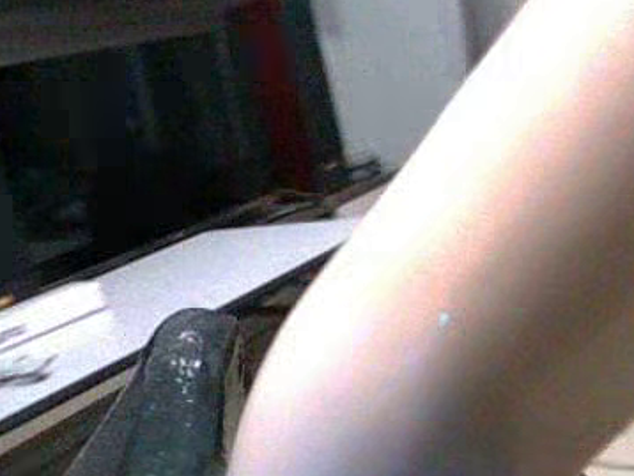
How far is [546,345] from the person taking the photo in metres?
0.06

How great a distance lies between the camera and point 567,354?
0.212 feet

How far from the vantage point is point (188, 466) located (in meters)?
0.06

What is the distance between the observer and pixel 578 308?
64mm

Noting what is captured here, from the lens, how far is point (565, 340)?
6.4 cm

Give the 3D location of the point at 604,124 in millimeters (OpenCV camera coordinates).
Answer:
(24, -9, 62)

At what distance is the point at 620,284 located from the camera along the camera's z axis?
0.207 ft

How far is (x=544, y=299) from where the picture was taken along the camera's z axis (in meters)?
0.06

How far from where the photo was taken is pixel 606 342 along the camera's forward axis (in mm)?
65

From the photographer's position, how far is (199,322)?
8.7cm
